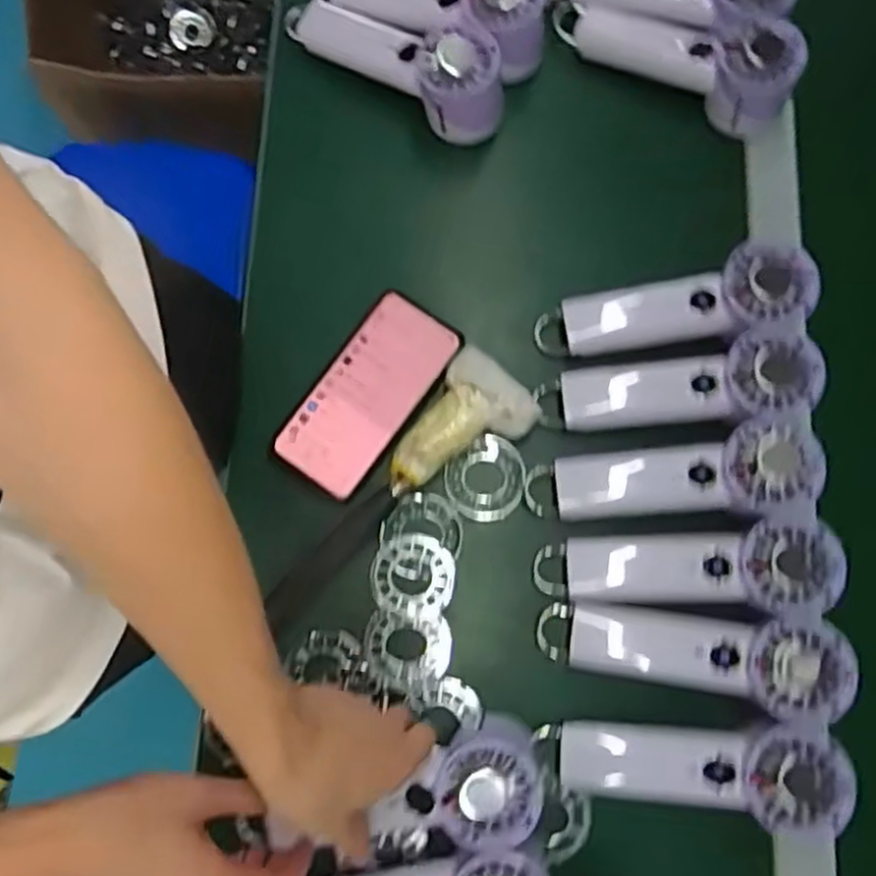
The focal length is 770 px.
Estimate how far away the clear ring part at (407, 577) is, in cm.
54.5
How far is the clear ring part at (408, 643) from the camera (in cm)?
53.6
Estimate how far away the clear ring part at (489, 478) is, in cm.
56.5
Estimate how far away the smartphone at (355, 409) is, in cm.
57.3
